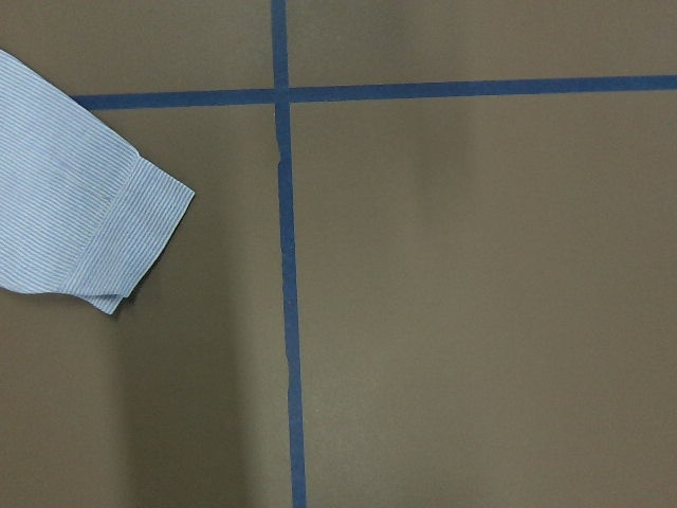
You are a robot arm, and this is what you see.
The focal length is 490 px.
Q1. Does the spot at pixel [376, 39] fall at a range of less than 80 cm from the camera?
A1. Yes.

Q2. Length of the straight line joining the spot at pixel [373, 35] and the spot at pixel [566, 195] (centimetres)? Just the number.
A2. 17.4

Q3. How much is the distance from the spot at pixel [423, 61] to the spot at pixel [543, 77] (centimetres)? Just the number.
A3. 8.4

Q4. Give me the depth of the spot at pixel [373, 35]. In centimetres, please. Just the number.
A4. 33.3

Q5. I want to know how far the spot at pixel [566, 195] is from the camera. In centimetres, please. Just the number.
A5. 34.4

